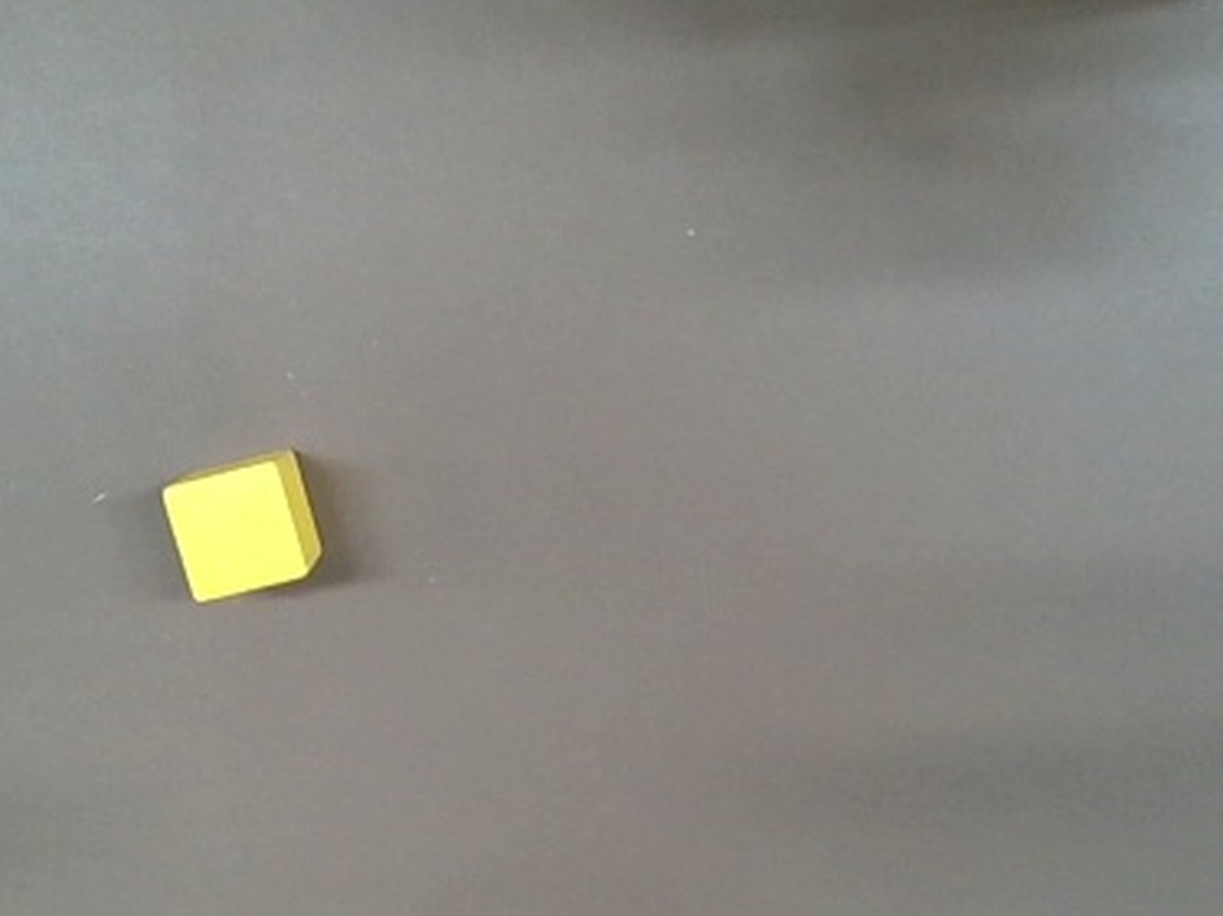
<question>Does a 1 inch opening suffice to grasp the block across its width?
A) Yes
B) No</question>
<answer>B</answer>
